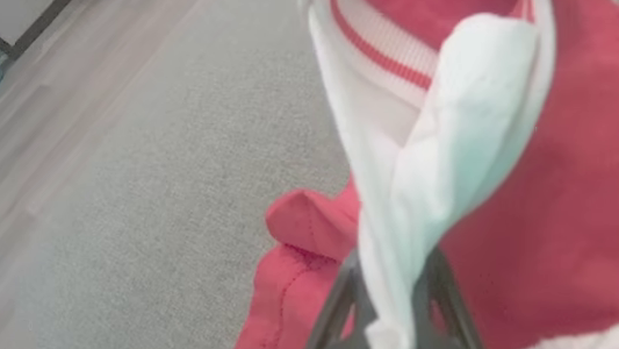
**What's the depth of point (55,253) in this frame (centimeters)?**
43.5

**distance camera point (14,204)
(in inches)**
60.3

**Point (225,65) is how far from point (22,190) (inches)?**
52.6

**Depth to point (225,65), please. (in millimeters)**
415

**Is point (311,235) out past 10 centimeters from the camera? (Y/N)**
Y

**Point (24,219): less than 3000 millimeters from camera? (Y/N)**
Y

